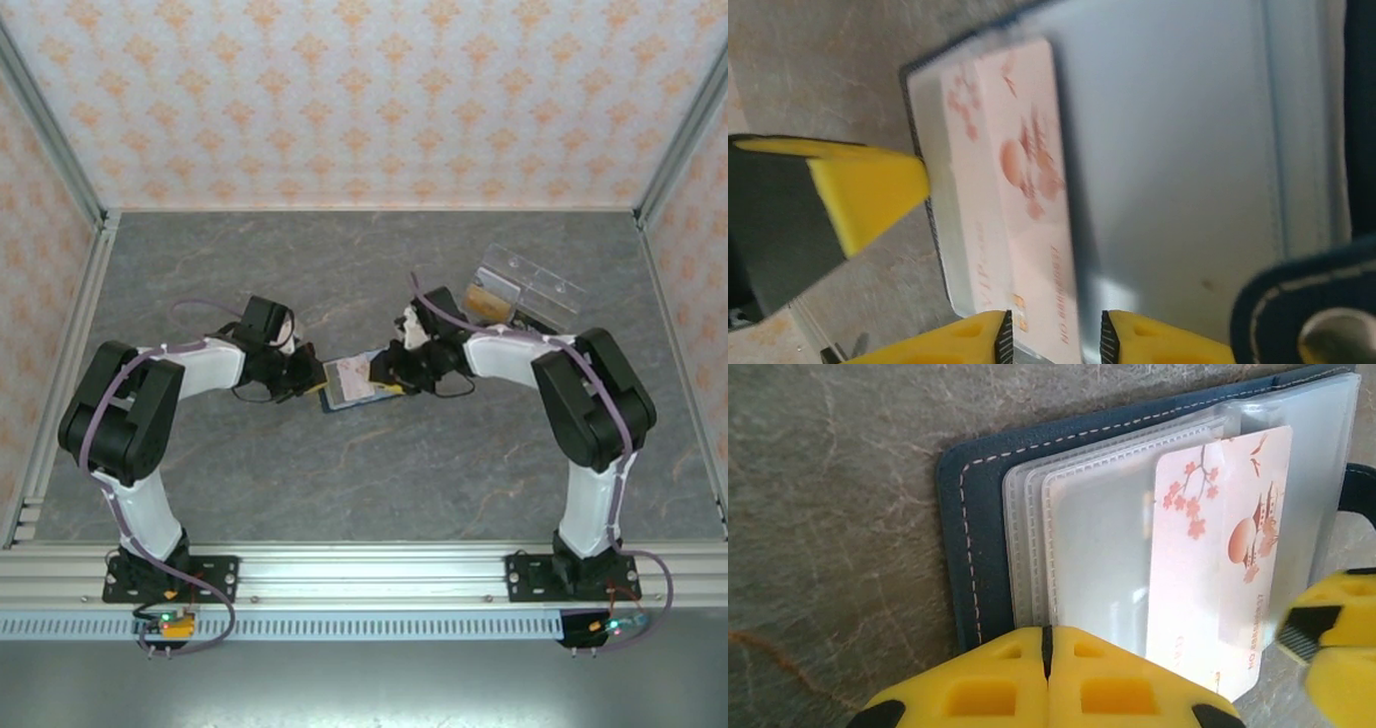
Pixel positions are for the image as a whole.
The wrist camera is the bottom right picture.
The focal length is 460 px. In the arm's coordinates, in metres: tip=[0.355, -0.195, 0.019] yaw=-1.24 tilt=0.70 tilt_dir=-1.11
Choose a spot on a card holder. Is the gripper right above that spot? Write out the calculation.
Card holder: pixel (977, 540)
Going straight down, the gripper lands at: (1021, 630)
Gap right in the image ≈ -0.010 m
Gap up in the image ≈ 0.028 m
Image right, in the arm's axes = (cos(yaw), sin(yaw)) = (cos(-1.24), sin(-1.24)) = (0.325, -0.946)
Image up, in the arm's axes = (-sin(yaw), cos(yaw)) = (0.946, 0.325)
Move = gap right × image right + gap up × image up = -0.010 × (0.325, -0.946) + 0.028 × (0.946, 0.325) = (0.023, 0.019) m
New position = tip + move = (0.355, -0.195) + (0.023, 0.019) = (0.378, -0.176) m
Length of the move = √(0.023² + 0.019²) = 0.030 m
Lined up (within 0.02 m)? 0.030 ≥ 0.02, so no
